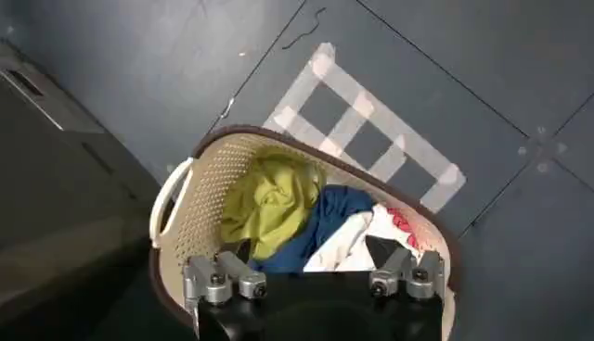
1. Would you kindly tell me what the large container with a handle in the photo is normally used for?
Holding laundry
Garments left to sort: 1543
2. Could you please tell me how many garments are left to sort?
There are 1543 garments left to sort.
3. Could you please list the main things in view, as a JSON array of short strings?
["laundry basket", "yellow-green cloth", "dark blue cloth", "white cloth", "red patterned cloth", "strips of tape on the floor", "tiled floor", "gripper"]
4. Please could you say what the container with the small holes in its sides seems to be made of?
Plastic
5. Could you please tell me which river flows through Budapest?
The Danube flows through Budapest.
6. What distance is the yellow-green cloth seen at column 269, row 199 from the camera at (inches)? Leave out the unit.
21
